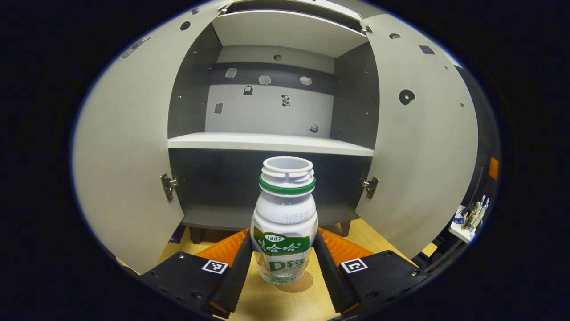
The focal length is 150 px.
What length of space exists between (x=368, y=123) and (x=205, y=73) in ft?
1.774

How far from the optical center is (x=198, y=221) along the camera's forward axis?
0.251 metres

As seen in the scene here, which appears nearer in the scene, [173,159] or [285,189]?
[285,189]

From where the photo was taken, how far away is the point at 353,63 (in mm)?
347

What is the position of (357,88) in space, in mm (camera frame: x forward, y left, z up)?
(361, -237, 278)

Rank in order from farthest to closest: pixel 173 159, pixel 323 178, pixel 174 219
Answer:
1. pixel 323 178
2. pixel 173 159
3. pixel 174 219

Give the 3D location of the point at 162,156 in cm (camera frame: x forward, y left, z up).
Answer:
(18.5, 21.8, 1.3)

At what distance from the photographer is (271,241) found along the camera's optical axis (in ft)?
0.284

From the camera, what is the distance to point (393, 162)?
0.238 meters

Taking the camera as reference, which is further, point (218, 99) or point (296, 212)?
point (218, 99)

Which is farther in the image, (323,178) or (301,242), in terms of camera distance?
(323,178)

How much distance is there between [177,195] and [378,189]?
0.449m

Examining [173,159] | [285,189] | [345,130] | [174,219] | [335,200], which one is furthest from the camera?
[345,130]

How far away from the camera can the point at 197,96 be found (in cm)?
33.5

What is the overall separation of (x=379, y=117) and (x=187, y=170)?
1.726 feet

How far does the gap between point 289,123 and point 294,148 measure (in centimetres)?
29.4

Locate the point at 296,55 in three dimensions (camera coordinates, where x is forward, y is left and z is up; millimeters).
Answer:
(429, -48, 511)

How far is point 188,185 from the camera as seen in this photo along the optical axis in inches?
12.95

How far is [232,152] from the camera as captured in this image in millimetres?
491

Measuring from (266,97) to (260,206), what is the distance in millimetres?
489

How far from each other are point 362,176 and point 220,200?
39.1 centimetres

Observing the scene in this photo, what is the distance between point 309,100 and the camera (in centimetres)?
50.5

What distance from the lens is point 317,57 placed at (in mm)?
447
